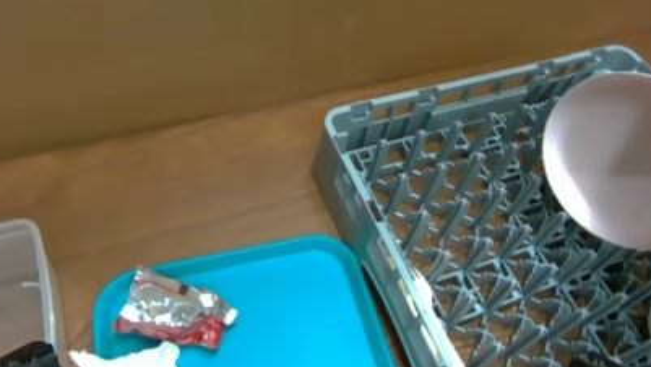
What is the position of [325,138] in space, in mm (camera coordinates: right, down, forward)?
(-1, -54, 645)

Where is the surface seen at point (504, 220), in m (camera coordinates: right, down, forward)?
(0.235, 0.048, 0.702)

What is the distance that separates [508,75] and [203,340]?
0.524 meters

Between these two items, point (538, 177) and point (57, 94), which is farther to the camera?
point (538, 177)

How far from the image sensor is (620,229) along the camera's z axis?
0.593 m

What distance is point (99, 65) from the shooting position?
2.045 ft

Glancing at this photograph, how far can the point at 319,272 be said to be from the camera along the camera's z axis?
0.634m

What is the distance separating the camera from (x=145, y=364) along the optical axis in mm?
526

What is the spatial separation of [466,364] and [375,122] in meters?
0.311

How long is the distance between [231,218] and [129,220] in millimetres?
126

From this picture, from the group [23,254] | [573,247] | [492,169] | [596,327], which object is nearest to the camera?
[23,254]

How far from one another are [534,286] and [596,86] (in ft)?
0.792

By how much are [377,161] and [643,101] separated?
31.0 cm

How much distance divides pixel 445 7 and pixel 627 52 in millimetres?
279

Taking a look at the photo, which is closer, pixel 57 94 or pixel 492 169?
pixel 57 94

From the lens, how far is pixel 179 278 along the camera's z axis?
61.1 centimetres

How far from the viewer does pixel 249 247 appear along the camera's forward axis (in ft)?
2.060

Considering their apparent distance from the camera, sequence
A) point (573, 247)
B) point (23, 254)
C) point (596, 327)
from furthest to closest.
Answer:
point (573, 247) > point (596, 327) > point (23, 254)

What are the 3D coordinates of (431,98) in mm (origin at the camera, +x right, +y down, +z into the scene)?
(138, -112, 699)

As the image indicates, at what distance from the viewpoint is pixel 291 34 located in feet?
2.262

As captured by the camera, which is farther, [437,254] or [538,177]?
[538,177]

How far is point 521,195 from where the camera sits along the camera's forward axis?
69.7 centimetres

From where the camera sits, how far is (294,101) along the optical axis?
796 mm
